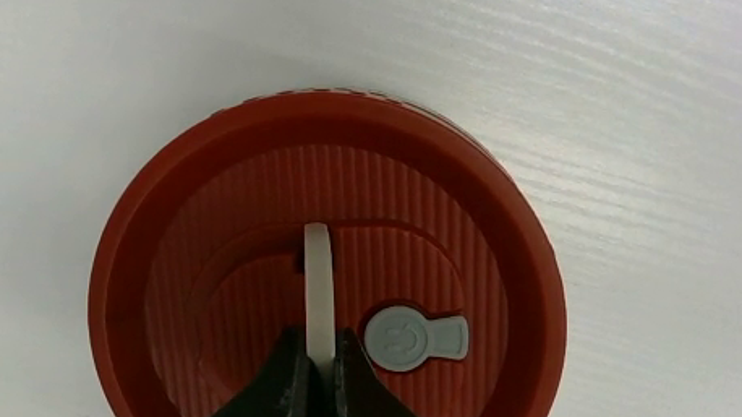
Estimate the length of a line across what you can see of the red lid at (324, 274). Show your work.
True size ≈ 10.8 cm
Opposite edges: (94, 261), (560, 289)
Size in pixels = √((560 − 94)² + (289 − 261)²) = 467 px
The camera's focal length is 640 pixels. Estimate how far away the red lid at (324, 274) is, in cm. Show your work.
Distance from the camera = focal length × true size / size in pixels = 640 × 10.8 / 467 = 14.8 cm
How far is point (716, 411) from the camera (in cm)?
20.6
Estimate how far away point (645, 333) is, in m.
0.201
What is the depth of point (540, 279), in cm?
14.2
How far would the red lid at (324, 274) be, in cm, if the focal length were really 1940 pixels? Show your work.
Distance from the camera = focal length × true size / size in pixels = 1940 × 10.8 / 467 = 44.9 cm
